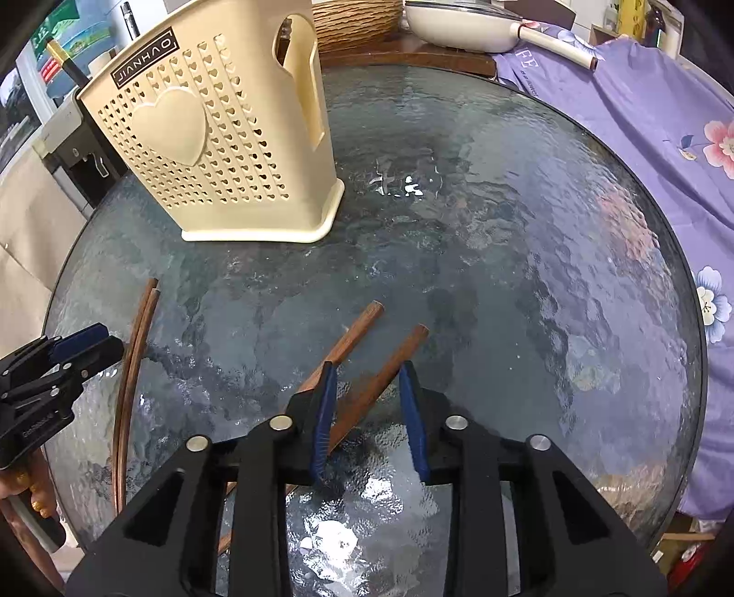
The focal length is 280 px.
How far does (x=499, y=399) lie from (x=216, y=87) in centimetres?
19.2

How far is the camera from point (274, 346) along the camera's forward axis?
0.14 meters

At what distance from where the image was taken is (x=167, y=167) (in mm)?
127

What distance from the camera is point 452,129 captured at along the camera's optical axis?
23.7 centimetres

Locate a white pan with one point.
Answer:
[464, 23]

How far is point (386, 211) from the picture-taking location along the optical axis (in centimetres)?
18.4

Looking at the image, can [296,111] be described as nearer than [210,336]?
Yes

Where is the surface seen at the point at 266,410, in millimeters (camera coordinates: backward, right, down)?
(-128, -51, 58)

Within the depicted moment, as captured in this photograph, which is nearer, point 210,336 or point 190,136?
point 190,136

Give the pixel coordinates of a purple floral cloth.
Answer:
(651, 120)

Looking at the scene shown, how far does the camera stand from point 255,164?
12.5 centimetres

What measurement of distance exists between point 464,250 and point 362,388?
0.10 meters

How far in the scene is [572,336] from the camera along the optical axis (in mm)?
128

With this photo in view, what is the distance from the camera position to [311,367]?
138 mm

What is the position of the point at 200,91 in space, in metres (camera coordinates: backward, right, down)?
(-0.083, -0.073, -0.089)

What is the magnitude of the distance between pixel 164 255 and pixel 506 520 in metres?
0.29

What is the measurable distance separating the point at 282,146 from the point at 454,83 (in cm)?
35.7

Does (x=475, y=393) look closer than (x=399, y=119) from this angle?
Yes

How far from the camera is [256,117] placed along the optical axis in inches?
3.88
